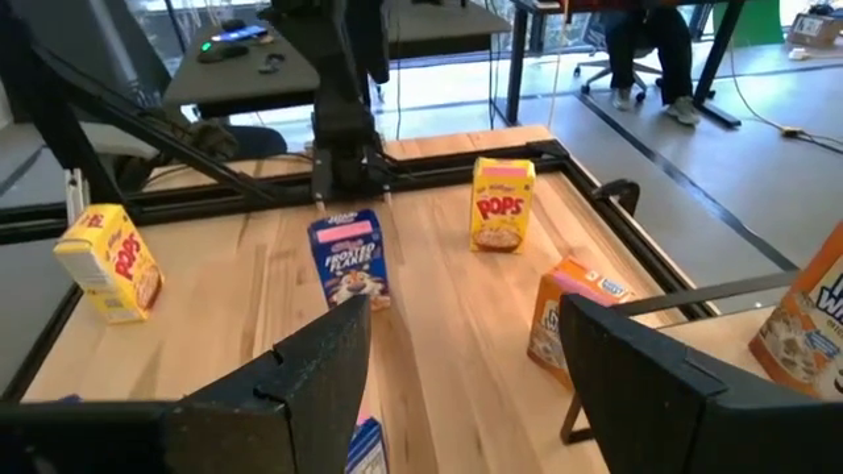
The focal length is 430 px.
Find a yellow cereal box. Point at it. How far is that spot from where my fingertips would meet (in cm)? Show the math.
Where the fingertips would meet: pixel (471, 310), depth ≈ 10.9 cm
Yellow cereal box: pixel (100, 250), depth ≈ 44.6 cm
Ahead = object depth - fingertip depth = 44.6 - 10.9 = 33.7 cm
Right of the fingertips ≈ -35.8 cm
Down from the fingertips ≈ -0.5 cm
Distance = √(ahead² + right² + down²) = √(33.7² + (-35.8)² + (-0.5)²) = 49.2 cm
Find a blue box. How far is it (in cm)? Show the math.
Position in the image: (347, 237)
Edge pixels: (318, 270), (384, 257)
Size in pixels = √((384 - 318)² + (270 - 257)²) = 67 px
Real size ≈ 7.1 cm
Distance = focal length · real size / size in pixels = 430 · 7.1 / 67 = 45.6 cm
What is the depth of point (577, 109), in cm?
304.0
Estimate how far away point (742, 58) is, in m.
3.76
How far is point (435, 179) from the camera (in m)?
0.73
